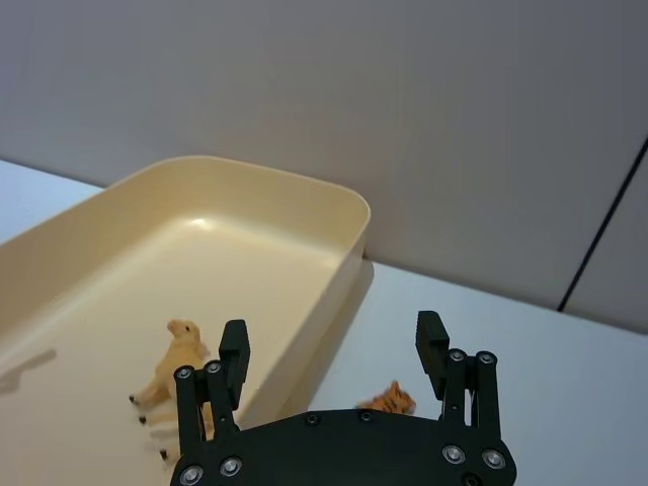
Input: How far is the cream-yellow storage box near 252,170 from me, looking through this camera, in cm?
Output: 42.2 centimeters
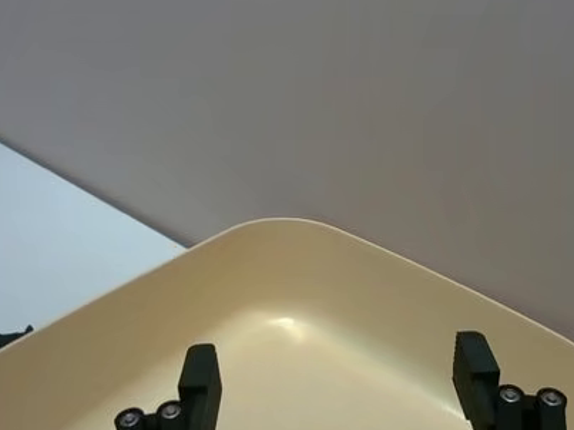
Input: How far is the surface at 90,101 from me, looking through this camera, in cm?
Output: 47.6 centimeters
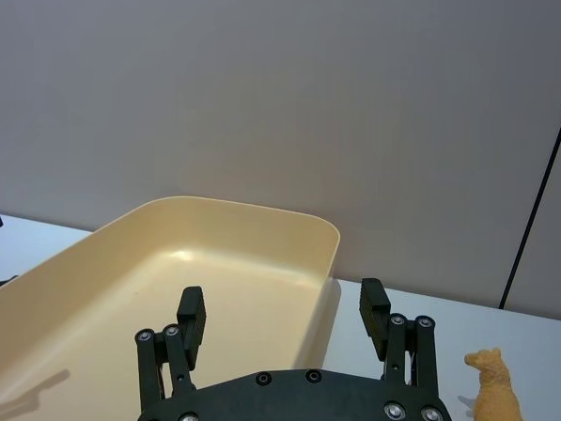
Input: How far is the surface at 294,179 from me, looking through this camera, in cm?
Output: 42.3 centimeters
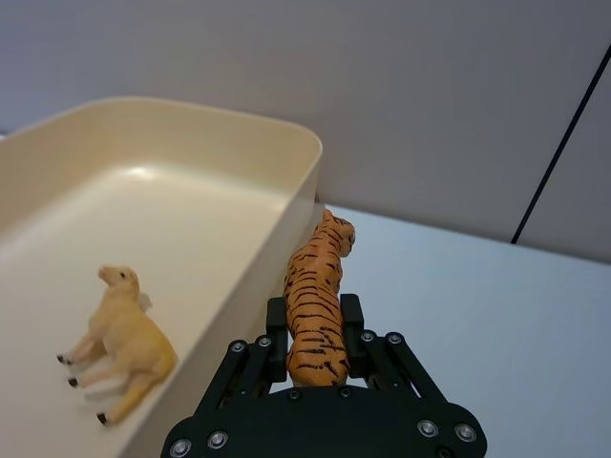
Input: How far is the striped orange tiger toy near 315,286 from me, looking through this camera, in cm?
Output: 15.9 centimeters
